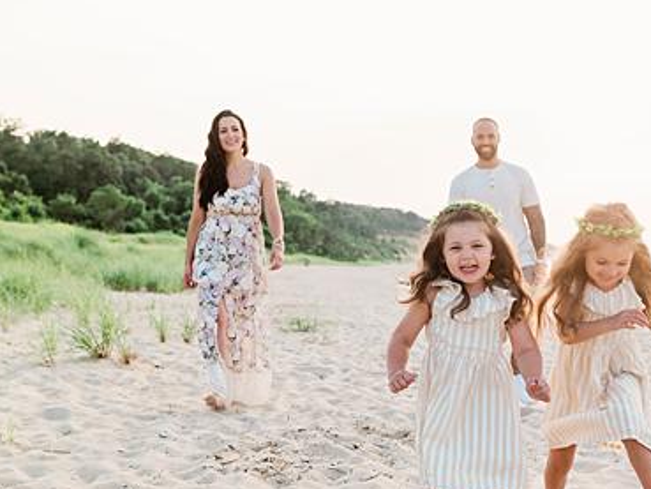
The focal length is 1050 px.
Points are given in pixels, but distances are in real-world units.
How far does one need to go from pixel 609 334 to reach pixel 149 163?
29.2m

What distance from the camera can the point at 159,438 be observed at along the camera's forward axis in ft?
20.9

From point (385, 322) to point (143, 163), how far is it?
19368mm

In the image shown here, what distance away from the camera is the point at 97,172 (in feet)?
108

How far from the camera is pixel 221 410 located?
726cm

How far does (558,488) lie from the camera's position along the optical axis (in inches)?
179

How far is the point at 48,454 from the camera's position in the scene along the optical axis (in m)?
5.99

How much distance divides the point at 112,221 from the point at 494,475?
27.1 m

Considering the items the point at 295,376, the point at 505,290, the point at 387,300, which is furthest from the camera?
the point at 387,300

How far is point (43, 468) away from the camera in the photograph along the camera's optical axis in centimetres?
571

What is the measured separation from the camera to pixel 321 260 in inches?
1347

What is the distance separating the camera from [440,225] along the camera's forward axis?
4.17 metres

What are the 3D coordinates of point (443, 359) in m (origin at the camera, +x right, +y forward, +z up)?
(0.47, 4.15, -0.46)

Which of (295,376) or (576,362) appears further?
(295,376)

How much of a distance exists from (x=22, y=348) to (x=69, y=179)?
25375 millimetres

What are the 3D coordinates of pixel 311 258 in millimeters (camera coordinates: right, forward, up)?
(-448, 33763, -458)

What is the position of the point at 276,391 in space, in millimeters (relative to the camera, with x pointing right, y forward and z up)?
(-380, 8086, -1131)

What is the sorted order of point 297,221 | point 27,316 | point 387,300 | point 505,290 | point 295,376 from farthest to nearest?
point 297,221
point 387,300
point 27,316
point 295,376
point 505,290

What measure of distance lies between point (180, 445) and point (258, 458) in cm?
57

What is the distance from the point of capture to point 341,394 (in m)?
8.02

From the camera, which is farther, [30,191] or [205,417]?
[30,191]

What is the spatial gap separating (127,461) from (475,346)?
256 centimetres

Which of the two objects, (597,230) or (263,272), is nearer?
(597,230)
